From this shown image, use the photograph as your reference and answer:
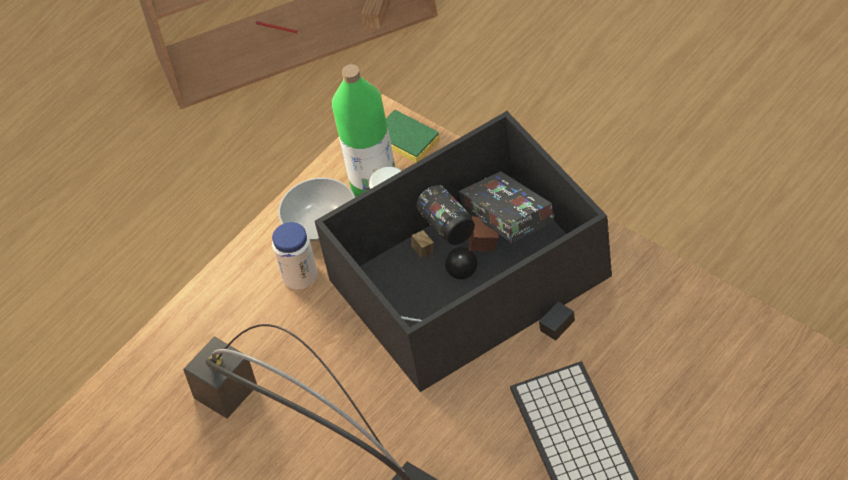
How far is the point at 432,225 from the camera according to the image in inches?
143.97

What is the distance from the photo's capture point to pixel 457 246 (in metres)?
3.753

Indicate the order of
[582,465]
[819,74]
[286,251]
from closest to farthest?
[582,465], [286,251], [819,74]

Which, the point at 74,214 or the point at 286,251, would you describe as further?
the point at 74,214

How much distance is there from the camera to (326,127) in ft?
16.308

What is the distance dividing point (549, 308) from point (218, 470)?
2.060 ft

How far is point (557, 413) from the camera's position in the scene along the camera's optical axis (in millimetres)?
3495

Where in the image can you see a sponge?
(410, 136)

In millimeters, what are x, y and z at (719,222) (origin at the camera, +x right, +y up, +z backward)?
(652, 39, -4663)

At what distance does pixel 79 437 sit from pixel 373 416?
1.658 ft

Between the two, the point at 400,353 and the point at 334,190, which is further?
the point at 334,190

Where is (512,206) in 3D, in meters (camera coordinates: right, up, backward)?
(0.152, 0.057, -3.622)

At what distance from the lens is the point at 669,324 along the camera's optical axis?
360.0cm

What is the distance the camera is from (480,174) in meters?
3.774

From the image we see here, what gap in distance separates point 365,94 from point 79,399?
0.722 meters

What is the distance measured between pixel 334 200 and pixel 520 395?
1.830ft

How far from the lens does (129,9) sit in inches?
208.28

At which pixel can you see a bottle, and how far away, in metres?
[361,129], 3.677 metres

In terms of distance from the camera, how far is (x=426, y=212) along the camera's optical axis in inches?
144.09
